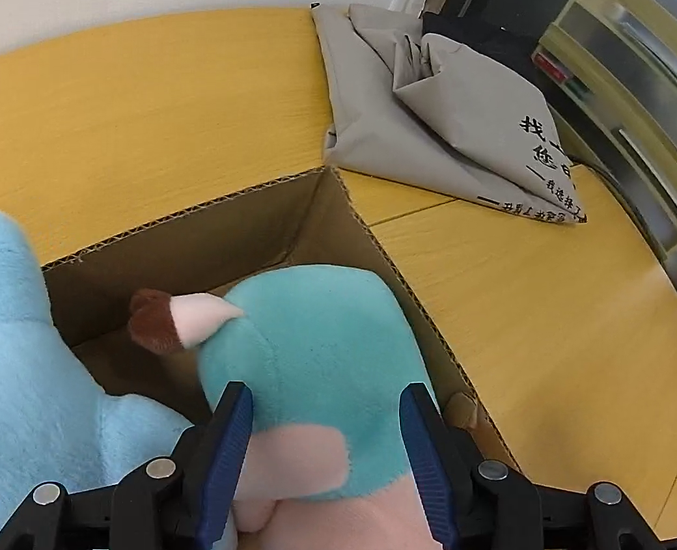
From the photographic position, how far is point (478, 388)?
24.1 cm

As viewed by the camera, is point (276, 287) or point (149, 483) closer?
point (149, 483)

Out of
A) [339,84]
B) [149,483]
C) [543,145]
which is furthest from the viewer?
[543,145]

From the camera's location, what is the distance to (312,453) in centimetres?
11.8

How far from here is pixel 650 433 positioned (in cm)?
27.7

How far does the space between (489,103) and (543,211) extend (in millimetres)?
127

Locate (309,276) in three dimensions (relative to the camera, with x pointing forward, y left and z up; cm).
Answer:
(14.2, 1.0, 0.0)

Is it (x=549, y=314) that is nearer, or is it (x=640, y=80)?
(x=549, y=314)

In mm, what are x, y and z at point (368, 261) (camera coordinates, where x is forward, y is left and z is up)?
(177, -13, 6)

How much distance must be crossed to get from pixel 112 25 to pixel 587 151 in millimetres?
686

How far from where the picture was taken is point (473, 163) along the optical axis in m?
0.36

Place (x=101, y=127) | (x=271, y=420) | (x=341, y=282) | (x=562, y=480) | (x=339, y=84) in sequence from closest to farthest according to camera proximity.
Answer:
(x=271, y=420) < (x=341, y=282) < (x=562, y=480) < (x=101, y=127) < (x=339, y=84)

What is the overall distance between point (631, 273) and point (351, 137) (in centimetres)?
38.1

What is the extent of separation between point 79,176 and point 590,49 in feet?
2.23

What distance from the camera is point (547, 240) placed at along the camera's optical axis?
36.0 centimetres

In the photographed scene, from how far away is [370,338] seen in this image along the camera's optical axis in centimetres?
13.5

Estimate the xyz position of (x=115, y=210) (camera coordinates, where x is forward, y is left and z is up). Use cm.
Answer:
(23.2, 14.6, 4.3)

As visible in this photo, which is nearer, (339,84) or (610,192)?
(339,84)

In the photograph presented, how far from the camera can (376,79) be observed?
0.35 m

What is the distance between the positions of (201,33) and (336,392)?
424 mm

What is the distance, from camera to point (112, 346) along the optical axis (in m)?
0.19

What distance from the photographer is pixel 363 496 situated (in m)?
0.12

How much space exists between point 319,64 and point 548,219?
11.58 inches
